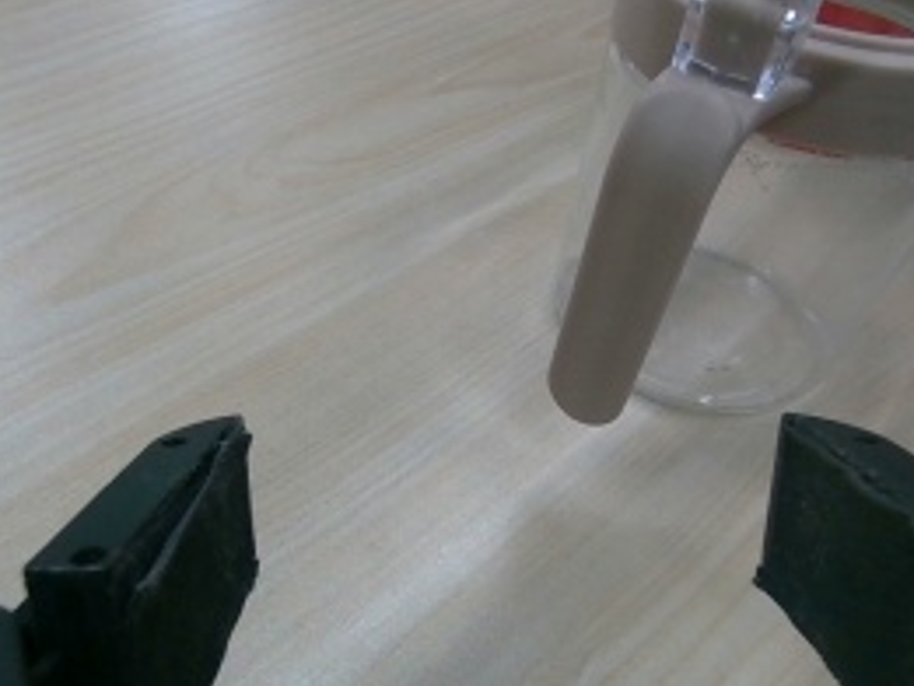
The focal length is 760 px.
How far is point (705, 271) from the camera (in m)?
0.160
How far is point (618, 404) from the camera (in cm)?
15.5
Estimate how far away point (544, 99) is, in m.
0.290
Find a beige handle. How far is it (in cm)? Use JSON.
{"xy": [691, 120], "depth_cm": 11.6}
